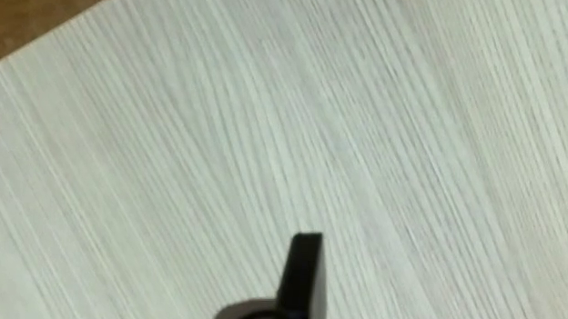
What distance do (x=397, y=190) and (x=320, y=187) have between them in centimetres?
4.5

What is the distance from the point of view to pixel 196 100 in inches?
15.71

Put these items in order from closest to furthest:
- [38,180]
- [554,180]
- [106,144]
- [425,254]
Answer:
[554,180], [425,254], [106,144], [38,180]

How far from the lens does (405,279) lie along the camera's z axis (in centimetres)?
37.7

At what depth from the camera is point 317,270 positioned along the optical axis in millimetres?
139

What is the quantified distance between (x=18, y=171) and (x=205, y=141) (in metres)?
0.138

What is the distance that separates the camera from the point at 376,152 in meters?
0.365

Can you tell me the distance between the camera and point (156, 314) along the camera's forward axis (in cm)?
45.2

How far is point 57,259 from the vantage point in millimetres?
469

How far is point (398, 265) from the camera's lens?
377 millimetres

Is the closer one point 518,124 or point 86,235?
point 518,124

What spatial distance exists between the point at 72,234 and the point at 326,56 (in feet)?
0.704

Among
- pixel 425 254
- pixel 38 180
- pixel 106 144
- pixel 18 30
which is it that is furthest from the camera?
pixel 18 30

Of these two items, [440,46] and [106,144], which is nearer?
[440,46]

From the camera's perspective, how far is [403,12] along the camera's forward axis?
1.121 feet

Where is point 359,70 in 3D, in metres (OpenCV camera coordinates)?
(0.041, -0.048, 0.358)

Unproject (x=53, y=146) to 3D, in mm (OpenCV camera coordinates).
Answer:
(-143, -7, 446)

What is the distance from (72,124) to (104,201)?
51 mm

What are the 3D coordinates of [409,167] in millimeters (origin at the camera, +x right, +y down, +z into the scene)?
(69, 4, 360)

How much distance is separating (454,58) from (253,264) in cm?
17.5

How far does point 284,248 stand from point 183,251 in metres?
0.069

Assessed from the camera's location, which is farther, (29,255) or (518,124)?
(29,255)

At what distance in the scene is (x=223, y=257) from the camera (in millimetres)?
420
